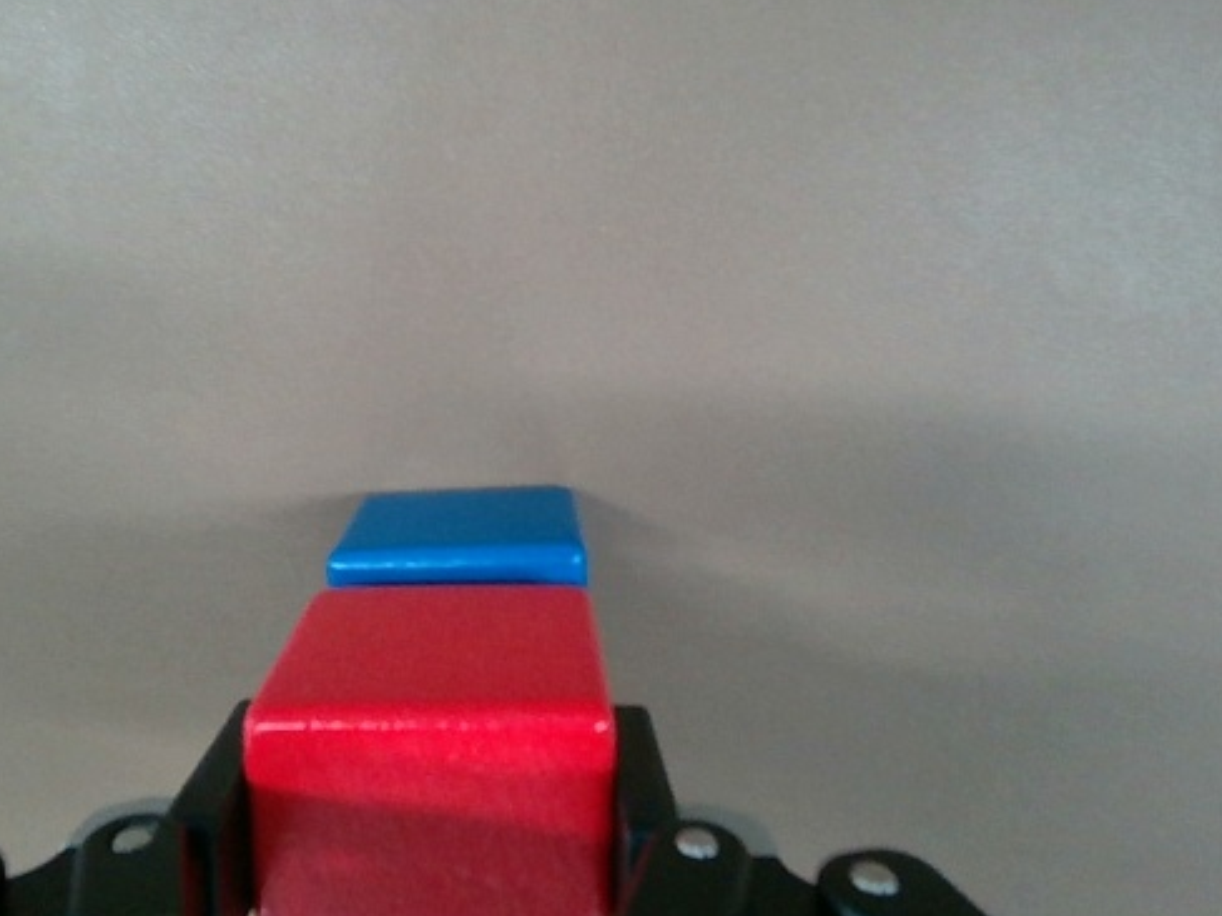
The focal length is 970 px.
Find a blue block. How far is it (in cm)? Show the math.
Position in the image: (460, 533)
Opposite edges: (342, 537), (583, 537)
Span in the image = 583 − 342 = 241 px
Actual span ≈ 4.7 cm
Distance = focal length × actual span ÷ span in the image = 970 × 4.7 ÷ 241 = 18.9 cm
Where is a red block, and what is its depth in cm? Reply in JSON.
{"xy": [435, 764], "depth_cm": 13.4}
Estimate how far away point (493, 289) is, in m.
0.221
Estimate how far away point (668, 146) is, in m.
0.216
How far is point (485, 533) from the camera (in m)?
0.192
